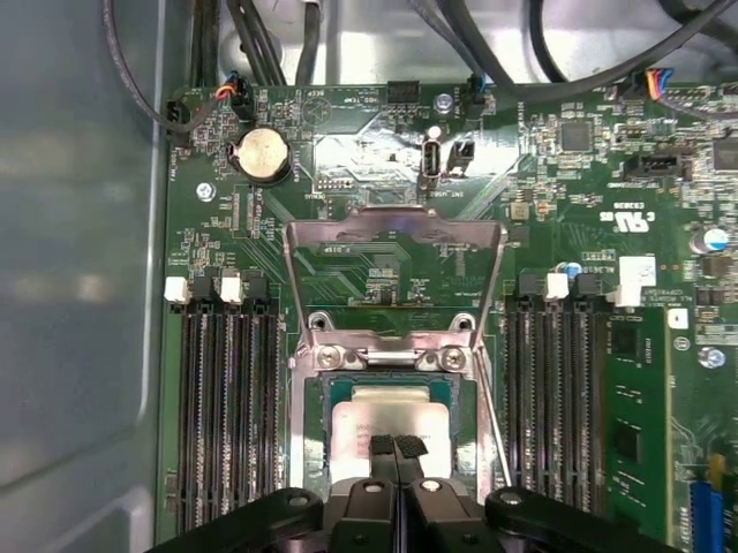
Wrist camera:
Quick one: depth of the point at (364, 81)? 19.8 cm
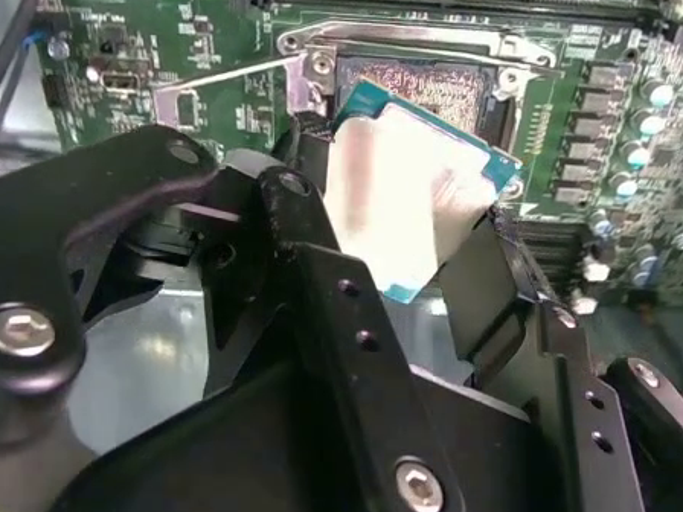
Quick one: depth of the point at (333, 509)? 6.4 cm
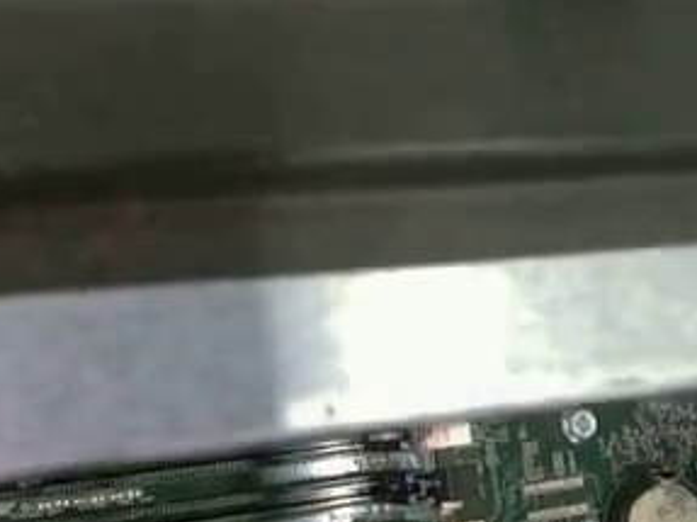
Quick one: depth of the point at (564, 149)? 4.4 cm
